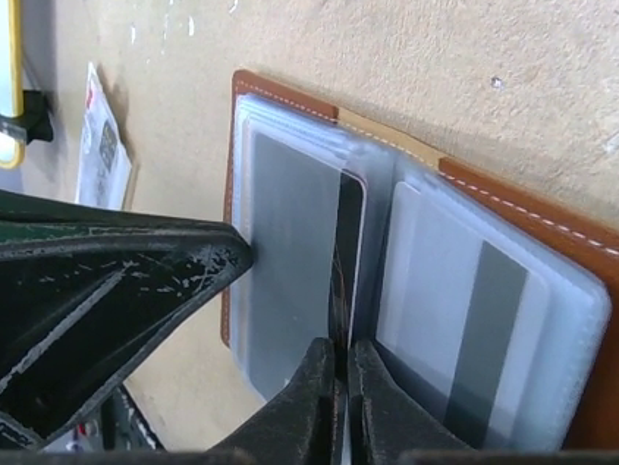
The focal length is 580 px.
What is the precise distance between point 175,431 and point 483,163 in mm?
260

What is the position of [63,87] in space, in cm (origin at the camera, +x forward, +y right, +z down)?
(43.2, -17.4, -10.2)

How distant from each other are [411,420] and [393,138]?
0.073 metres

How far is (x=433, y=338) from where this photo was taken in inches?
4.63

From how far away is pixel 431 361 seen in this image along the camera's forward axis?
0.388ft

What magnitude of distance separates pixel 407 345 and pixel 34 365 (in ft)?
0.346

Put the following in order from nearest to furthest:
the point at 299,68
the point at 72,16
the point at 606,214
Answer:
the point at 606,214
the point at 299,68
the point at 72,16

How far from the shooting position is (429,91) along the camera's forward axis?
0.130m

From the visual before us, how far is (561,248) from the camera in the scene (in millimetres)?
98

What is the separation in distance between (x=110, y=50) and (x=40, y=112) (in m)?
0.170

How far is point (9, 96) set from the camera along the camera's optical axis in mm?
444

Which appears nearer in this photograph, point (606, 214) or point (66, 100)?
point (606, 214)

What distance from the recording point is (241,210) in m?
0.188

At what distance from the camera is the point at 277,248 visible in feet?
0.555

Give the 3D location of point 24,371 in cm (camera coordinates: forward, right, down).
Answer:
(16.1, -7.9, 3.9)

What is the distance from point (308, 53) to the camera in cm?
16.8

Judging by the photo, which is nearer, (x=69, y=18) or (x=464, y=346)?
(x=464, y=346)

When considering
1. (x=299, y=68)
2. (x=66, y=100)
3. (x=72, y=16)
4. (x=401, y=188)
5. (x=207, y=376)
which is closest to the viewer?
(x=401, y=188)

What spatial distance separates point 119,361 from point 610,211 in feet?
0.451

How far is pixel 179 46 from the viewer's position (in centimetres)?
24.6

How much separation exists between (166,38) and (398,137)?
0.515 ft

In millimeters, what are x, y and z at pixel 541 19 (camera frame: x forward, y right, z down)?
(105, 42, -38)
